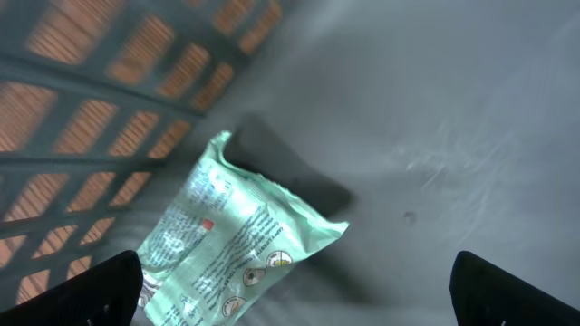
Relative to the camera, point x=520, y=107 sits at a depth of 14.3 cm.
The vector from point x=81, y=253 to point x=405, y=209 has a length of 18.1 cm.
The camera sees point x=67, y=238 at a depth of 14.6 cm.
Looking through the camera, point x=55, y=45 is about 8.1 cm away.
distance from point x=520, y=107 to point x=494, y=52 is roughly 3.0 cm
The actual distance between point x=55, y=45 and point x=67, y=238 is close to 10.7 cm.
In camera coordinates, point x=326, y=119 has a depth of 16.4 cm.
